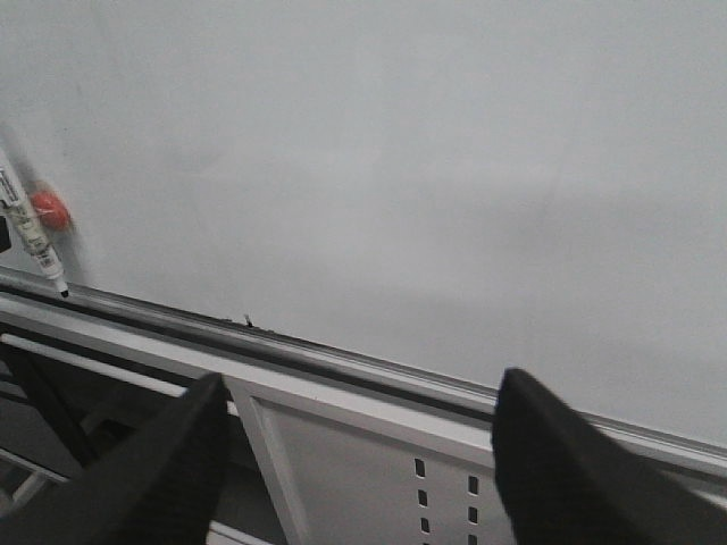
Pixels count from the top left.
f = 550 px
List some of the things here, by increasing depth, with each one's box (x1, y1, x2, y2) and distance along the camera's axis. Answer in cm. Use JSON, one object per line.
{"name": "white marker pen", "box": [0, 167, 68, 297], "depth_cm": 35.2}
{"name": "red ball", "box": [31, 191, 70, 230], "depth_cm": 36.5}

